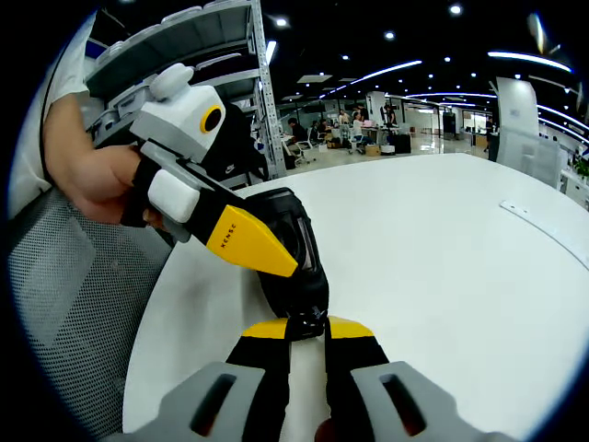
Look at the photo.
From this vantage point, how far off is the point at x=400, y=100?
~463.0 cm
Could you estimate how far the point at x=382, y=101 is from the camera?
~480.4 cm
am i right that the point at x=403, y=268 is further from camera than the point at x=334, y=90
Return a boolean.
false
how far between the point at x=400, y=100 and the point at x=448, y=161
~606.9 cm
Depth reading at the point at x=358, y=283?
~16.7 cm
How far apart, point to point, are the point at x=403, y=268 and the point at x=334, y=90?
~657.7 cm
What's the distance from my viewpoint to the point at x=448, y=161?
~53.6 cm
